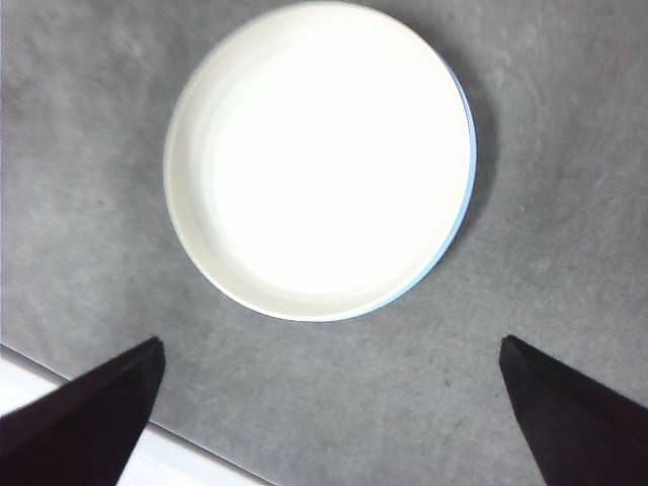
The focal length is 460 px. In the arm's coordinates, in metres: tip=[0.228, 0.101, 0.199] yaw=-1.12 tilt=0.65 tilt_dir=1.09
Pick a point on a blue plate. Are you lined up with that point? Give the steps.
Blue plate: at (461, 208)
Where the gripper would land if lowered vertically: (449, 326)
Gap right in the picture ≈ 0.013 m
Gap up in the picture ≈ 0.068 m
Picture right, in the arm's axes = (cos(yaw), sin(yaw)) = (cos(-1.12), sin(-1.12)) = (0.436, -0.900)
Picture up, in the arm's axes = (-sin(yaw), cos(yaw)) = (0.900, 0.436)
Move = gap right * picture right + gap up * picture up = 0.013 * (0.436, -0.900) + 0.068 * (0.900, 0.436) = (0.067, 0.018) m
Goal = tip + move = (0.228, 0.101) + (0.067, 0.018) = (0.295, 0.119) m
Distance to move = sqrt(0.067^2 + 0.018^2) = 0.069 m
Lined up (within 0.02 m)? 0.069 >= 0.02, so no
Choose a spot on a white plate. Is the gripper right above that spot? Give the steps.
White plate: at (319, 156)
Where the gripper would land if lowered vertically: (449, 326)
Gap right in the picture ≈ -0.083 m
Gap up in the picture ≈ 0.115 m
Picture right, in the arm's axes = (cos(yaw), sin(yaw)) = (cos(-1.12), sin(-1.12)) = (0.436, -0.900)
Picture up, in the arm's axes = (-sin(yaw), cos(yaw)) = (0.900, 0.436)
Move = gap right * picture right + gap up * picture up = -0.083 * (0.436, -0.900) + 0.115 * (0.900, 0.436) = (0.067, 0.125) m
Goal = tip + move = (0.228, 0.101) + (0.067, 0.125) = (0.295, 0.226) m
Distance to move = sqrt(0.067^2 + 0.125^2) = 0.142 m
Lined up (within 0.02 m)? 0.142 >= 0.02, so no
